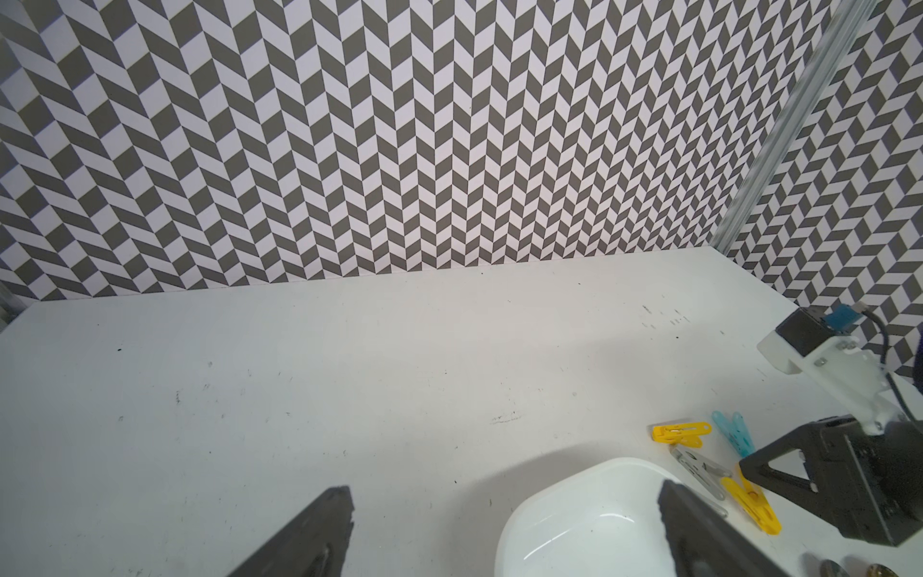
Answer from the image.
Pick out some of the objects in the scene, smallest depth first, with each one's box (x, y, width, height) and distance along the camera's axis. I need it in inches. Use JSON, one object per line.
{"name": "yellow clothespin", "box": [720, 464, 62, 71], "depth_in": 12.2}
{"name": "gray clothespin", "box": [670, 444, 62, 57], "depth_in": 13.0}
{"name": "yellow clothespin", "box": [651, 422, 60, 26], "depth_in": 13.9}

